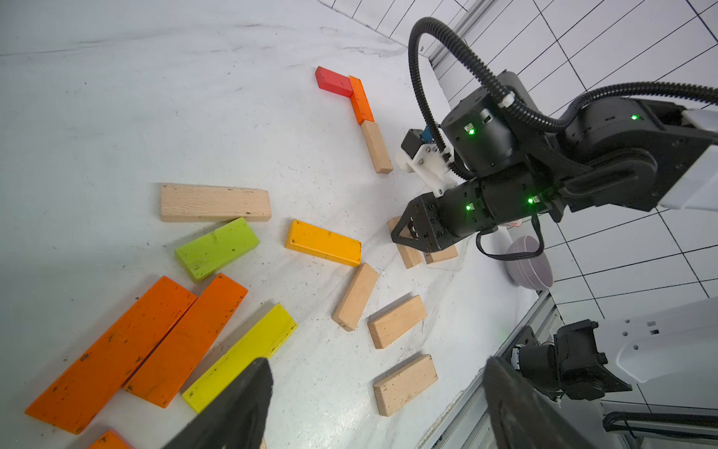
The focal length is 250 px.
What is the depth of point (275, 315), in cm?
23.1
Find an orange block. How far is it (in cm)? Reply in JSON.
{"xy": [80, 391], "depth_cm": 15.1}
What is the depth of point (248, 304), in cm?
23.4
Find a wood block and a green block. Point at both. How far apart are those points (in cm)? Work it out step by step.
Wood block: at (190, 203), depth ≈ 22.2 cm
Green block: at (218, 248), depth ≈ 22.2 cm
Gap in the image plane ≈ 4.5 cm
Depth gap = 22.2 − 22.2 = 0.0 cm
Total distance = √(gap in the image plane² + depth gap²) = √(4.5² + 0.0²) = 4.5 cm
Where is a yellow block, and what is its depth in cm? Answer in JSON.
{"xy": [270, 332], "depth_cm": 22.4}
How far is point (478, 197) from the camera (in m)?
0.263
